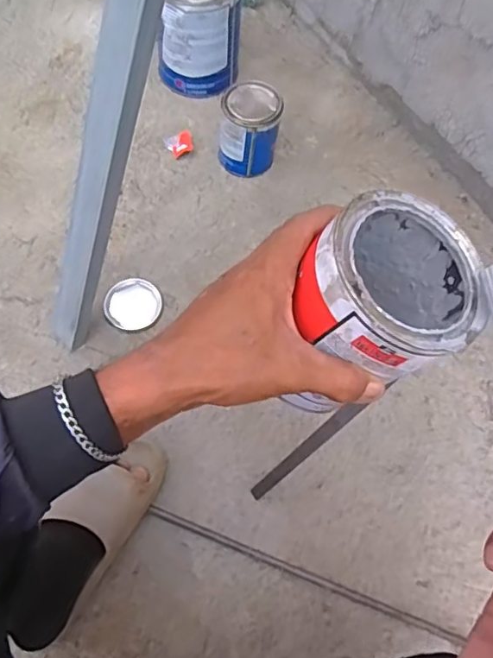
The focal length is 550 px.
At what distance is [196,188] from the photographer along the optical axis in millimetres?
979

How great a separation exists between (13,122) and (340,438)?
2.656 ft

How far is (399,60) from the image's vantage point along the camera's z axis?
0.97 metres

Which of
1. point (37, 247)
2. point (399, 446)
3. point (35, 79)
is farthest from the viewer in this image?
point (35, 79)

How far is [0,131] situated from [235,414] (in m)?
0.68

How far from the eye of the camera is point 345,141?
3.427ft

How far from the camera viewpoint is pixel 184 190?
97.6cm

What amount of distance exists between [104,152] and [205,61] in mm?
525

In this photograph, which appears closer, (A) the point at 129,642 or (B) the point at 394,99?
(A) the point at 129,642

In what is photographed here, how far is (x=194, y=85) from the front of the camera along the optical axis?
1031mm

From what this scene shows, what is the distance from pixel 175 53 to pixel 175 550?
2.704 feet

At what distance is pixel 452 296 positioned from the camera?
36.1cm

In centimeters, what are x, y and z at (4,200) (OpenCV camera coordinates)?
(-42.3, -22.4, 94.0)

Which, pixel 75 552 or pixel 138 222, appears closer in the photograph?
pixel 75 552

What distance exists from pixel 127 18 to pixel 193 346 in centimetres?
33.3

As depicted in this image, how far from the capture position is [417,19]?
0.90 m

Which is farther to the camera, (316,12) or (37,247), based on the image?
(316,12)

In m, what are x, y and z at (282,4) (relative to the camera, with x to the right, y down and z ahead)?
(0.078, -0.700, 1.148)

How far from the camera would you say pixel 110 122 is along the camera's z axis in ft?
1.75

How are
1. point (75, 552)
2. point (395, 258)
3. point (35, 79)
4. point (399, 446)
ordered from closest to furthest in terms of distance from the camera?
point (395, 258)
point (75, 552)
point (399, 446)
point (35, 79)

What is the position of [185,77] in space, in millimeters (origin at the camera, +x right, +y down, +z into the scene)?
(-116, -478, 1015)

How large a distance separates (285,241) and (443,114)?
0.78 m

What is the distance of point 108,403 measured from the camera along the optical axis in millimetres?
279
